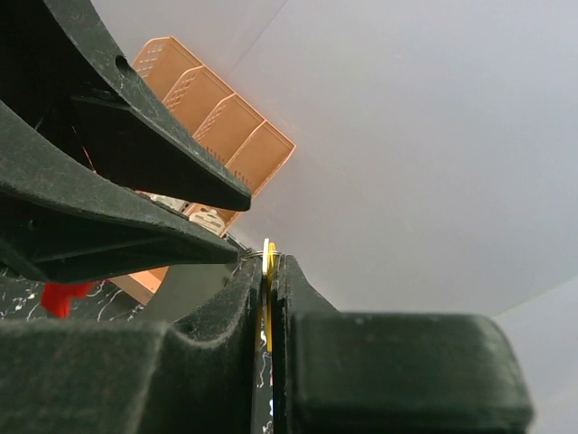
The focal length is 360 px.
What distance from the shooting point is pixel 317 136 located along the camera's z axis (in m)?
0.739

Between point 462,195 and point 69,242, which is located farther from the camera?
point 462,195

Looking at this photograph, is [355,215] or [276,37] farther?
[355,215]

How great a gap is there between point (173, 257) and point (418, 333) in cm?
14.2

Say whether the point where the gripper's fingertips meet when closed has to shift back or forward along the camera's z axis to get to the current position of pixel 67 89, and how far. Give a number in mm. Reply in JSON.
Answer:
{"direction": "back", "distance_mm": 19}

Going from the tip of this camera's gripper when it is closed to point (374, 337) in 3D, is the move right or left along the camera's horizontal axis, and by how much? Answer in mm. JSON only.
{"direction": "right", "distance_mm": 16}

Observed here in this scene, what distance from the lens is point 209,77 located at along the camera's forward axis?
27.38 inches

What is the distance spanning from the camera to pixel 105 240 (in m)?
0.140

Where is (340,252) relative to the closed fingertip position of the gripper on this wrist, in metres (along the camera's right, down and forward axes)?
(0.127, 0.060, 0.694)

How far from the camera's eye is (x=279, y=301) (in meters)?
0.099

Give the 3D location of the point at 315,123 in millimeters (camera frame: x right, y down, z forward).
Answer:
(53, -198, 728)

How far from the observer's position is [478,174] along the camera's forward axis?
0.687 m

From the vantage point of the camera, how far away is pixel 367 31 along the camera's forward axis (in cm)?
63.3

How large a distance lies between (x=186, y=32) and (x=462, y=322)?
2.666 ft

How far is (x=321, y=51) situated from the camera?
667 millimetres

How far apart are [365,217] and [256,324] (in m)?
0.711

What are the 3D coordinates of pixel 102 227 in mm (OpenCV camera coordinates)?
(-74, 3, 139)

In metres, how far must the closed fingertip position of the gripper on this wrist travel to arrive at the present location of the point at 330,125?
0.618

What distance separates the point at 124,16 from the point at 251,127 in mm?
350

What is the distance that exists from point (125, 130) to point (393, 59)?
2.026ft

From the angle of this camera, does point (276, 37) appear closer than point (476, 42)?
No

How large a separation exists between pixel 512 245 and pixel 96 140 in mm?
795

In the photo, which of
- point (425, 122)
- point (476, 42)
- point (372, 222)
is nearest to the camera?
point (476, 42)

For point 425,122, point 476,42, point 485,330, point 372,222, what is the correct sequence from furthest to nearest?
point 372,222
point 425,122
point 476,42
point 485,330

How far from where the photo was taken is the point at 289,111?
2.400ft

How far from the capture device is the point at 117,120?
0.138 m

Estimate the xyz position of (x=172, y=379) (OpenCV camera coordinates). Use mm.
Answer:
(-13, 18, 39)
